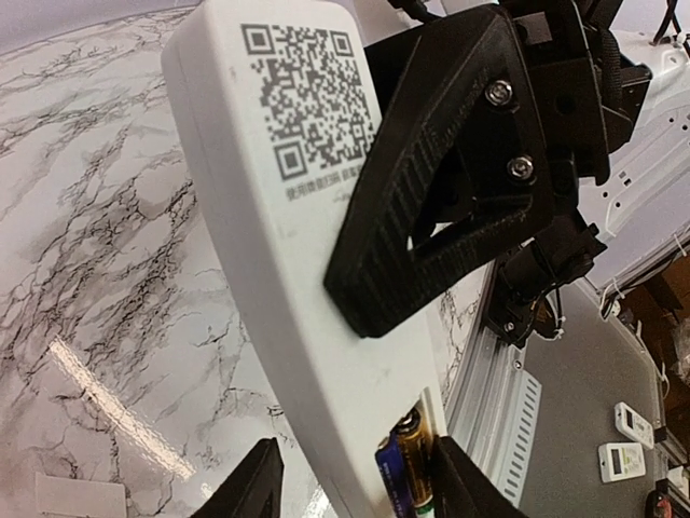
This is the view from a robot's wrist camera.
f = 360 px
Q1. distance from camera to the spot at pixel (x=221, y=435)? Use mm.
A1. 219

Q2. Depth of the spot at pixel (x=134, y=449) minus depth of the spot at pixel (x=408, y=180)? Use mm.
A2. 123

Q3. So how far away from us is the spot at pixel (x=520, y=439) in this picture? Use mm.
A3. 329

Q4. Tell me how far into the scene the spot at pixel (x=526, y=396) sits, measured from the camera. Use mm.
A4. 367

